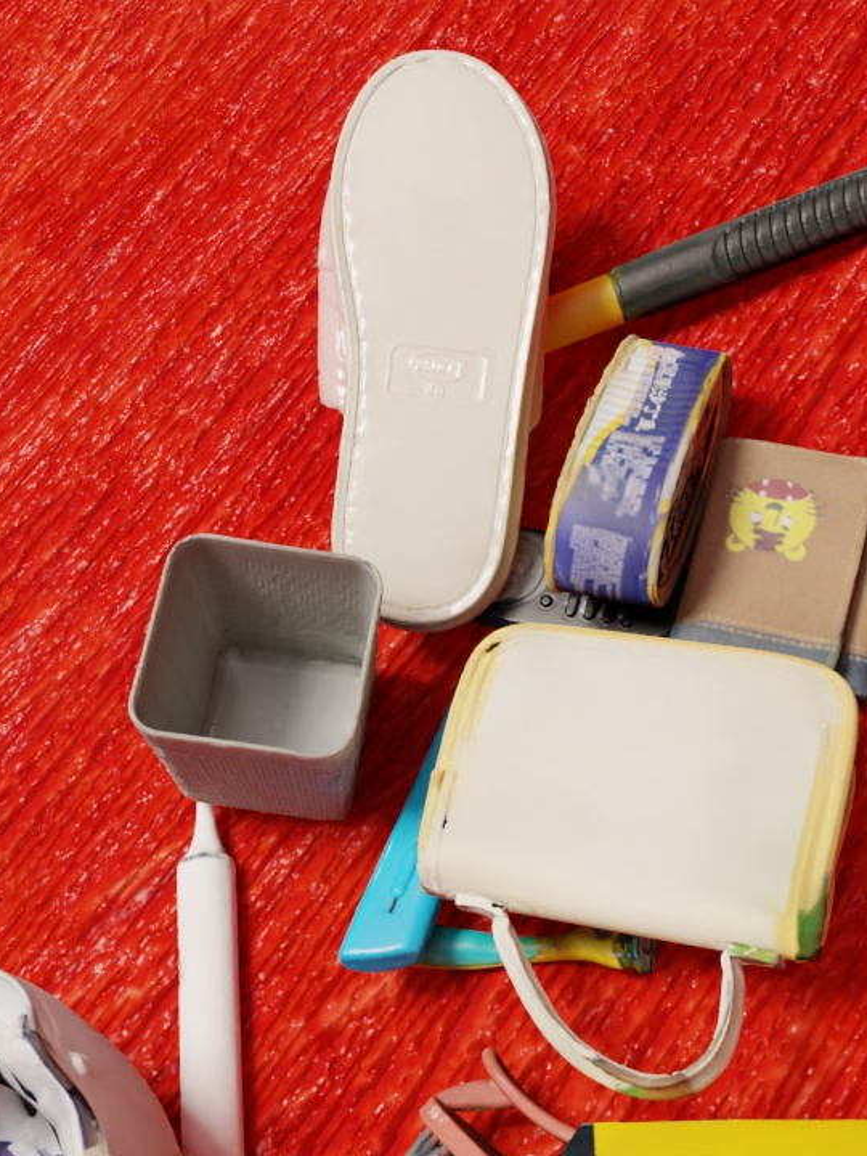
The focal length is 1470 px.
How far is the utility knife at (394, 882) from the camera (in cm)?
64.2
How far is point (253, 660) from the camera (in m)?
0.597
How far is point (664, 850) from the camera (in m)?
0.550
